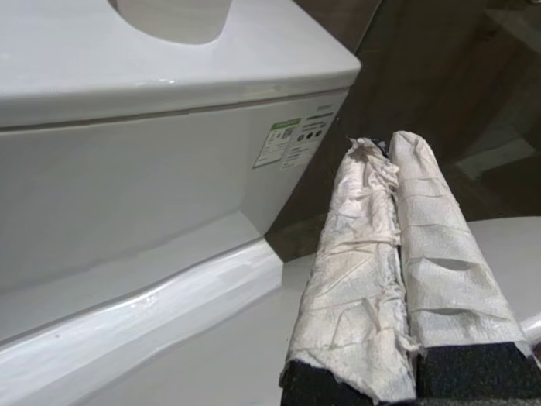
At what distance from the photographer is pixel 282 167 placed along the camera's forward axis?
22.46 inches

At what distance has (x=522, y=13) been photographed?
3.452 ft

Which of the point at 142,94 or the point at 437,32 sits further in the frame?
the point at 437,32

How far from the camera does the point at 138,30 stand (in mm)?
414

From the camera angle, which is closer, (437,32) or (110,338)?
(110,338)

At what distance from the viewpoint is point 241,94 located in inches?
17.14

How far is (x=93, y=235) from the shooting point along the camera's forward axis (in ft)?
1.51

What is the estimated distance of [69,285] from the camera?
498 millimetres

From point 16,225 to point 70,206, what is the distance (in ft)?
0.12

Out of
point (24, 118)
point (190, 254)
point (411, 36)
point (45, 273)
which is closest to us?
point (24, 118)

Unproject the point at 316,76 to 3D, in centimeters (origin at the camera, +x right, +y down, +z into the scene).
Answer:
(4.7, -12.2, 48.2)

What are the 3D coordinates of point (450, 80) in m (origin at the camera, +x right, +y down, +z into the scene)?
(0.453, -0.305, 1.205)

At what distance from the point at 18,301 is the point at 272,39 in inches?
12.82

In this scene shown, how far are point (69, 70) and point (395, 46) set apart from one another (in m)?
0.78

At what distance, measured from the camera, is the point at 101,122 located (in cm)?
37.4

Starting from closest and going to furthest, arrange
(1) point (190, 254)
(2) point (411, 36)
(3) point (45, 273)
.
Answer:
(3) point (45, 273) < (1) point (190, 254) < (2) point (411, 36)

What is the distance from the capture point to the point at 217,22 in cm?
44.0

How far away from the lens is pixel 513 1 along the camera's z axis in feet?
3.49

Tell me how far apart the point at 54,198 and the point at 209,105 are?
13.5cm

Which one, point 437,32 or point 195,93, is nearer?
point 195,93

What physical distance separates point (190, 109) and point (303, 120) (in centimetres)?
14.8

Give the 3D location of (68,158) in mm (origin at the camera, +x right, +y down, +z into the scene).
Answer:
(-140, -32, 378)

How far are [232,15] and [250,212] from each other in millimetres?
224
